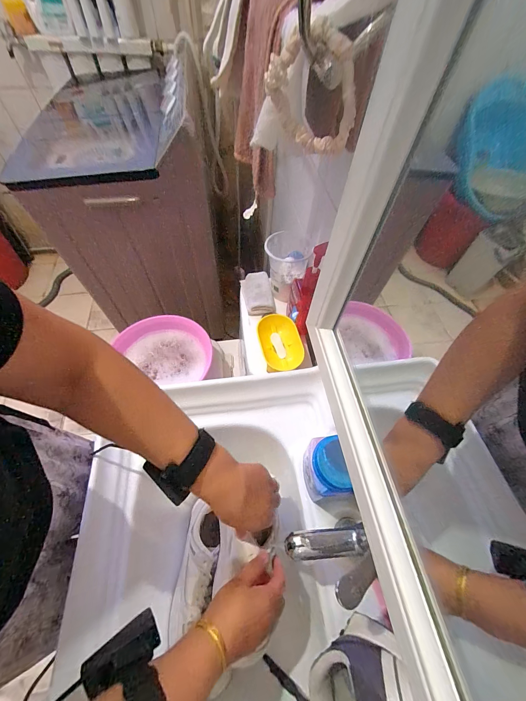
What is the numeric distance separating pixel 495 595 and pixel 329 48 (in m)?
0.543

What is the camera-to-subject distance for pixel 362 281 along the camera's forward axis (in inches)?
44.22

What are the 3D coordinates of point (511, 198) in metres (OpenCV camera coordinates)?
(1.430, -0.875, 1.575)

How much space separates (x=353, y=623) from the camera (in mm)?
364

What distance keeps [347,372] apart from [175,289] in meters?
1.333

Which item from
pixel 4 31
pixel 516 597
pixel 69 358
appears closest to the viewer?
pixel 69 358

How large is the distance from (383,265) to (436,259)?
3.821 ft

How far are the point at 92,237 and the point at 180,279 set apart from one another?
44.6cm

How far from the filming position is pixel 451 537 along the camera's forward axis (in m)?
0.513

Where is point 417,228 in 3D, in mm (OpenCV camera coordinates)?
(537, -424, 951)

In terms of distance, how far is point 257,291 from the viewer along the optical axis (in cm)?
77.7

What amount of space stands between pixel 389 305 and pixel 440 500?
5.253 feet

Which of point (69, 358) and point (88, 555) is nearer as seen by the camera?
point (69, 358)

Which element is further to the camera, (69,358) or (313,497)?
(313,497)

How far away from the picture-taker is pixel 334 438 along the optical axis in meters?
0.411

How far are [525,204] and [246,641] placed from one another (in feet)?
7.497

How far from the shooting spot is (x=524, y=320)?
0.324 meters

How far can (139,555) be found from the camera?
18.24 inches

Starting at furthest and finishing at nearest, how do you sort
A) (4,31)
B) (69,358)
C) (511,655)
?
1. (4,31)
2. (511,655)
3. (69,358)

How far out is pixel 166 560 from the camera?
1.656ft

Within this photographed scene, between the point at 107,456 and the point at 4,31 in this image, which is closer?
the point at 107,456

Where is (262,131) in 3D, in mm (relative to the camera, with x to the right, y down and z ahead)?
(0, -183, 228)

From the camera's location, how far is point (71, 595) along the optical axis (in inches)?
15.11
